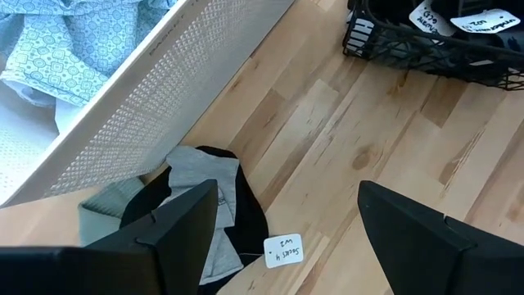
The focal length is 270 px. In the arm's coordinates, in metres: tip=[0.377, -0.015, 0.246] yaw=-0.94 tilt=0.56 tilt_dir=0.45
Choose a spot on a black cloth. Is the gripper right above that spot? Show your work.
Black cloth: pixel (248, 233)
Where the gripper would land: (252, 202)
Offset right in the picture ≈ -0.005 m
Offset up in the picture ≈ -0.037 m
Picture right, in the arm's axes = (cos(yaw), sin(yaw)) = (cos(-0.94), sin(-0.94)) = (0.590, -0.808)
Picture up, in the arm's axes = (-sin(yaw), cos(yaw)) = (0.808, 0.590)
Move = offset right × picture right + offset up × picture up = -0.005 × (0.590, -0.808) + (-0.037) × (0.808, 0.590) = (-0.033, -0.018) m
New position = tip + move = (0.377, -0.015) + (-0.033, -0.018) = (0.344, -0.033) m
Length of the move = √((-0.033)² + (-0.018)²) = 0.038 m
Lined up (within 0.02 m)? 0.038 ≥ 0.02, so no
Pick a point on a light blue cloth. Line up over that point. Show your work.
Light blue cloth: pixel (70, 39)
Where the gripper would land: (252, 202)
Offset right in the picture ≈ -0.164 m
Offset up in the picture ≈ 0.133 m
Picture right, in the arm's axes = (cos(yaw), sin(yaw)) = (cos(-0.94), sin(-0.94)) = (0.590, -0.808)
Picture up, in the arm's axes = (-sin(yaw), cos(yaw)) = (0.808, 0.590)
Move = offset right × picture right + offset up × picture up = -0.164 × (0.590, -0.808) + 0.133 × (0.808, 0.590) = (0.011, 0.211) m
New position = tip + move = (0.377, -0.015) + (0.011, 0.211) = (0.388, 0.196) m
Length of the move = √(0.011² + 0.211²) = 0.211 m
Lined up before moving (within 0.02 m)? 0.211 ≥ 0.02, so no
